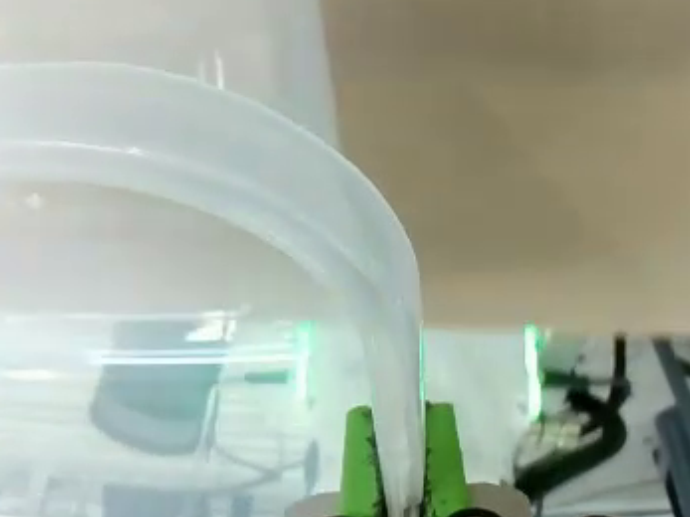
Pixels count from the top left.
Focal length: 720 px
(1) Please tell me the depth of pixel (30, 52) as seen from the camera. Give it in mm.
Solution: 207
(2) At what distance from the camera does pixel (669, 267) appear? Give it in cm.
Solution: 25.6
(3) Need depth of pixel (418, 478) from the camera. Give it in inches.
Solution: 5.4
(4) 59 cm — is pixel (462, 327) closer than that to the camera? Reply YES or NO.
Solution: YES
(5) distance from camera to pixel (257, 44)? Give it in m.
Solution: 0.202
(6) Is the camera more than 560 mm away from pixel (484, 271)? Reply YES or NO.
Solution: NO
